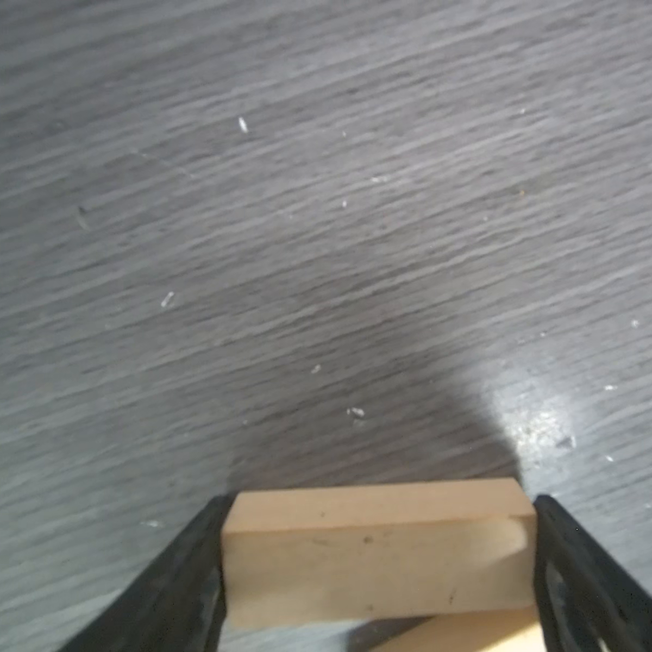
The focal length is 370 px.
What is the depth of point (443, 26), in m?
0.083
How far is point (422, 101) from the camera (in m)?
0.085
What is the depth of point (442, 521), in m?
0.084
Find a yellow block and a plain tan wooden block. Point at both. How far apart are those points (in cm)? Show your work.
Yellow block: at (490, 630), depth: about 9.4 cm
Plain tan wooden block: at (425, 549), depth: about 8.4 cm
Difference across the image: about 3.2 cm
Depth difference = 9.4 - 8.4 = 1.0 cm
Straight-line distance = sqrt(difference across the image^2 + depth difference^2) = sqrt(3.2^2 + 1.0^2) = 3.4 cm
